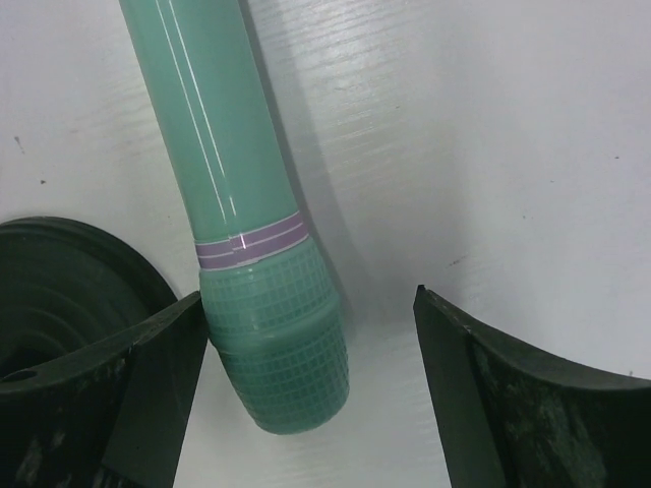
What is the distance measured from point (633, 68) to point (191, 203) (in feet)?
0.48

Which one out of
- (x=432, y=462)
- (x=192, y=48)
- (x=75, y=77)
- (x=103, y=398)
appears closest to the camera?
(x=103, y=398)

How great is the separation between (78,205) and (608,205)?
0.20m

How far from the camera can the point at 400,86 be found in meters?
0.14

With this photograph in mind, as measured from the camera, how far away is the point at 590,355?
15.7 cm

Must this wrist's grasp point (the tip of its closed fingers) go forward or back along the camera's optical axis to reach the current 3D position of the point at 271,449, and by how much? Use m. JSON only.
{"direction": "forward", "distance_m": 0.033}

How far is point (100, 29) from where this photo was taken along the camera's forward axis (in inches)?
5.40

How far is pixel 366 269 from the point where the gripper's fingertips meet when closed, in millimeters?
24

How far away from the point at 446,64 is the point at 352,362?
0.12m

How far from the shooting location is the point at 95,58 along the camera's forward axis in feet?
0.46

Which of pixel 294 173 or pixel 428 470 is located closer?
pixel 294 173

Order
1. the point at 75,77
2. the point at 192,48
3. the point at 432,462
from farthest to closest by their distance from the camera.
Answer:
the point at 432,462, the point at 75,77, the point at 192,48

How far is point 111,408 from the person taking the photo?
8.0 cm

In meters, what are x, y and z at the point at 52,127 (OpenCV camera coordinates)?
(-0.104, -0.045, 0.148)

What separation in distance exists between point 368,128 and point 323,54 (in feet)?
0.10

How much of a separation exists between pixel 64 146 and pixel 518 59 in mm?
165

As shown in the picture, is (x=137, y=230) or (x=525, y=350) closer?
(x=525, y=350)

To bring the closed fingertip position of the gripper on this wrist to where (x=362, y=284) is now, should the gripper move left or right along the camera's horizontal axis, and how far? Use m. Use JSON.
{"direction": "right", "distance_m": 0.019}

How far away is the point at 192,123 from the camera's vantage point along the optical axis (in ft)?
0.36

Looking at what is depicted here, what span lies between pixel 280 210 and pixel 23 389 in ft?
0.24

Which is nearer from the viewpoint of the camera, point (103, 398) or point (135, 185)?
point (103, 398)

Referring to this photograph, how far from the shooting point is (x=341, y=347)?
13.0 centimetres

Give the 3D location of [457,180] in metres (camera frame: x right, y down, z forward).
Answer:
(0.046, -0.023, 0.142)

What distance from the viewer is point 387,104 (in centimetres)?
13.7

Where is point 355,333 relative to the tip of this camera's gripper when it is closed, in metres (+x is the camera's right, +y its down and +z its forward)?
(0.017, 0.016, 0.013)

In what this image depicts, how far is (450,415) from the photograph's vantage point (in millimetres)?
107

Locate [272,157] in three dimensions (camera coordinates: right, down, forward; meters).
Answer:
(-0.017, -0.026, 0.119)
